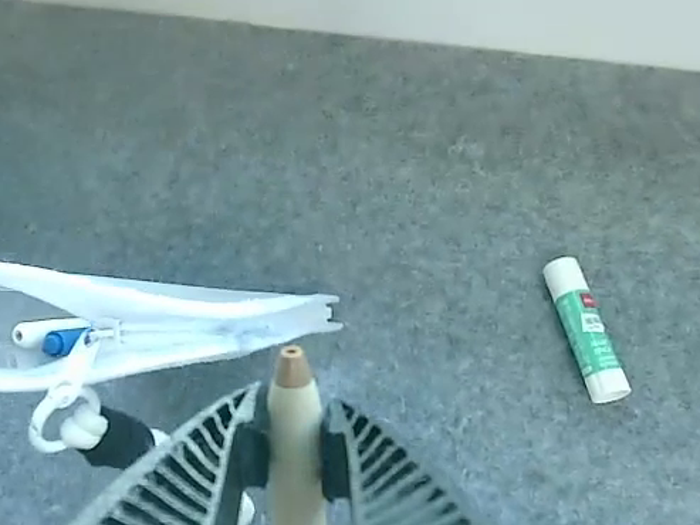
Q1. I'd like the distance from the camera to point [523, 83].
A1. I'd estimate 45.7 centimetres.

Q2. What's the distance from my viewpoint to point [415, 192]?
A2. 42.7 centimetres from the camera.

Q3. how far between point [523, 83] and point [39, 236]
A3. That's roughly 36.4 centimetres.

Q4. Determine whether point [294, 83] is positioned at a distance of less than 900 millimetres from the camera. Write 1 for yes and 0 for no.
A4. 1

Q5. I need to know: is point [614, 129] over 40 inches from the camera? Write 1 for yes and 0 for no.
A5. 0

